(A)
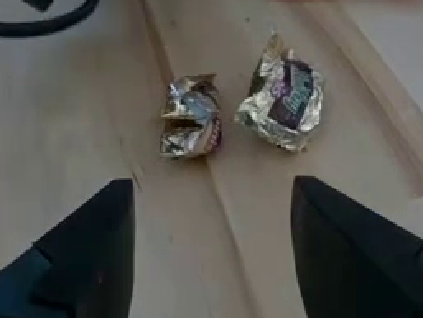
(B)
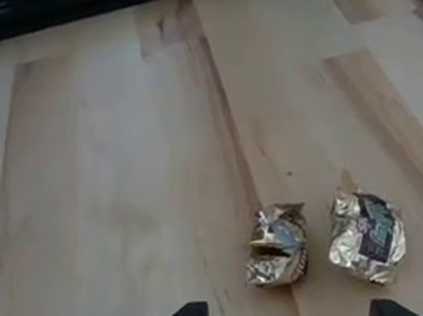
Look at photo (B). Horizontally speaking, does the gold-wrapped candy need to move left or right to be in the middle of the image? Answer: Left.
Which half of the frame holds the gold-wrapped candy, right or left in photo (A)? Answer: Right.
